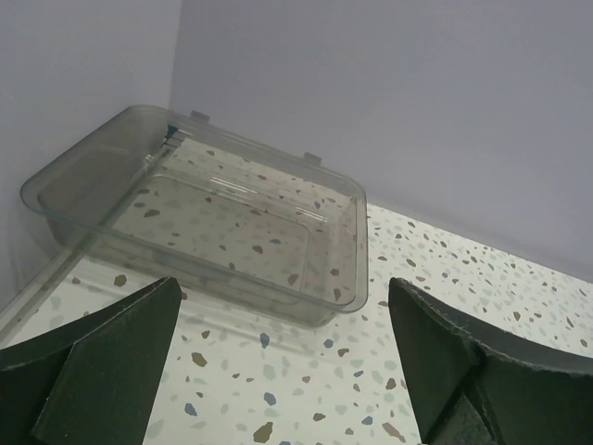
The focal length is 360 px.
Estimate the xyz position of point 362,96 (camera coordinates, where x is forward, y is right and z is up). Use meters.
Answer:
(0.693, 0.116, 0.247)

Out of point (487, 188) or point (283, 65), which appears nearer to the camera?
point (283, 65)

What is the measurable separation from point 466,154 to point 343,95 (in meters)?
0.281

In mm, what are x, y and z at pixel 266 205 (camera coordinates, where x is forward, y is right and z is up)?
(663, -66, 37)

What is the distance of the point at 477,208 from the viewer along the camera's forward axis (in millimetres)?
810

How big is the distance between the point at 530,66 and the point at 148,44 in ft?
2.130

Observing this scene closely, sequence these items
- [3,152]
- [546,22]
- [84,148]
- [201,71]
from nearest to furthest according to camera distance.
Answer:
1. [3,152]
2. [84,148]
3. [546,22]
4. [201,71]

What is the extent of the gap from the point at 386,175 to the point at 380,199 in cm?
6.2

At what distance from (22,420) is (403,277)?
2.041 feet

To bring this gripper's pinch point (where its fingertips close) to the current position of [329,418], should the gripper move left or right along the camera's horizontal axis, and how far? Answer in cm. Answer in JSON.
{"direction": "right", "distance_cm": 3.9}

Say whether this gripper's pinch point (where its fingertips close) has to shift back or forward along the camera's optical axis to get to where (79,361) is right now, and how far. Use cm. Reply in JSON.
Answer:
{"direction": "back", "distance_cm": 6.8}

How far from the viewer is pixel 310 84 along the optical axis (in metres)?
0.691

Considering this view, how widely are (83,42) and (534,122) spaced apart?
2.455ft

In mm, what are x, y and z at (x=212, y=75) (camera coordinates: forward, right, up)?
(703, -176, 293)

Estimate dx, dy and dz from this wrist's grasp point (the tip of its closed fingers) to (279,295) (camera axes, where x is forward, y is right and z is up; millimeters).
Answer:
(269, -18, -56)

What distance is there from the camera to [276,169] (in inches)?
27.47

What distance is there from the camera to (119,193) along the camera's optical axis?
55.2 centimetres

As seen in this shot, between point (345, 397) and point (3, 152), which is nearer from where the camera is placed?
point (3, 152)

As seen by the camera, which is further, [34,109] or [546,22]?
[546,22]

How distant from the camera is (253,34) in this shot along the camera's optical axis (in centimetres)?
65.0

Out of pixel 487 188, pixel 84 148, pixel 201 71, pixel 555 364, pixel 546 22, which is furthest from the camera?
pixel 487 188

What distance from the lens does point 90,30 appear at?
425 mm

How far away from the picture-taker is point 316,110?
2.363ft

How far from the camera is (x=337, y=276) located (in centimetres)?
55.0

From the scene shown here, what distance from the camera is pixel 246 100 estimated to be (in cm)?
72.5

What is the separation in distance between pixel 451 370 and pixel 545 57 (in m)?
0.727

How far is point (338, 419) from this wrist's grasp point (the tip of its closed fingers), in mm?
336
